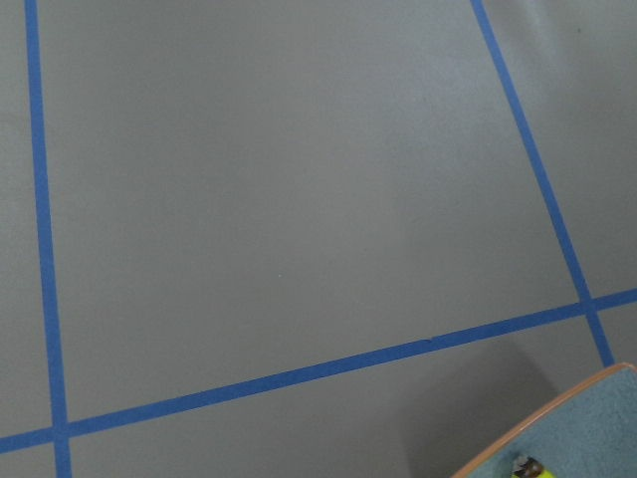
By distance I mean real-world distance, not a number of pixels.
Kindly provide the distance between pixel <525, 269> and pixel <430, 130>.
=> 139 mm
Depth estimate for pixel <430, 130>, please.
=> 398 mm
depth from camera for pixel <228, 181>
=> 373 mm
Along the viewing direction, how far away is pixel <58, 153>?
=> 368 mm
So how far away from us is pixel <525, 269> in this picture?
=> 372 mm
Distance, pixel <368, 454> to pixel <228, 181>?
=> 231 mm
